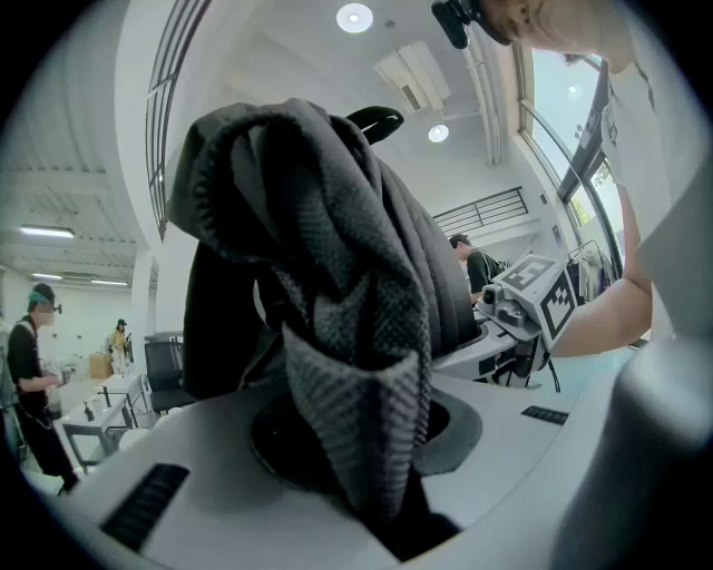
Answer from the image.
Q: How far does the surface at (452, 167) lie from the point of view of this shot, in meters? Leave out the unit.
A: 3.75
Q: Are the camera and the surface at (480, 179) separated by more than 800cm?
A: no
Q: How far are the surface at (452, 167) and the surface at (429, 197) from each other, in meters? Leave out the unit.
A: 1.14
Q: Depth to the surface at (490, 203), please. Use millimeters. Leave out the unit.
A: 3611
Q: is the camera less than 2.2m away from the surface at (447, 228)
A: no
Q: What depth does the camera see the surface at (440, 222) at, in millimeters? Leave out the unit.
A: 4519
